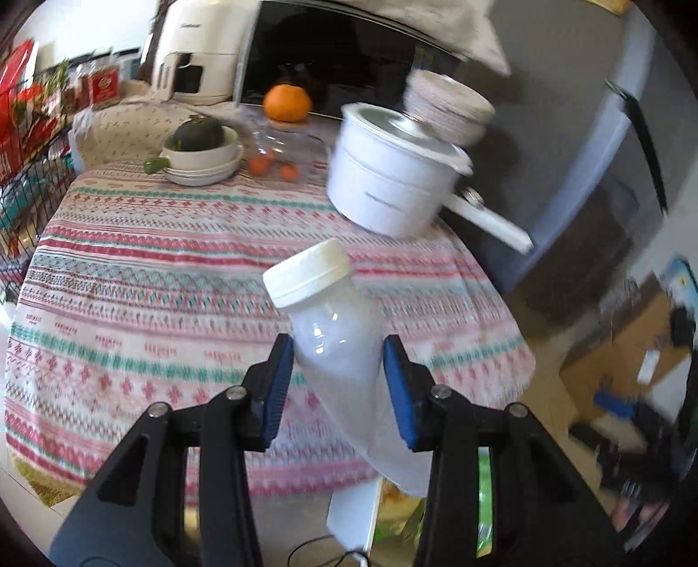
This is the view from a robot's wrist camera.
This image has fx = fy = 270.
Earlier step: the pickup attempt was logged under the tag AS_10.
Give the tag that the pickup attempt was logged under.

AS_10

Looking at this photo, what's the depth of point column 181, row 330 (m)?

The depth of point column 181, row 330 is 0.257 m.

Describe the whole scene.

A black two-fingered gripper with blue pads is at a white bottle with a white cap, in front of a table covered by a striped, patterned cloth. On the table are a white pot with a lid and long handle, stacked bowls with a dark green round item on top, and a clear container with an orange fruit on it. A white appliance and a dark screen-like panel stand at the back, and a wire basket of packages is on the left.

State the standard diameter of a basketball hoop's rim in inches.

18 inches

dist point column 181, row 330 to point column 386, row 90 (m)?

Measured in 3D, the distance from point column 181, row 330 to point column 386, row 90 is 0.572 m.

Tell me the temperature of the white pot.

Can't tell from the photo.

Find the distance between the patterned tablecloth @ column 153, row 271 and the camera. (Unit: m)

The depth of the patterned tablecloth @ column 153, row 271 is 0.291 m.

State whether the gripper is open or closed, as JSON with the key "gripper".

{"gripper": "closed"}

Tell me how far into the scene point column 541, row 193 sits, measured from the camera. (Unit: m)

Point column 541, row 193 sits 0.423 m from the camera.

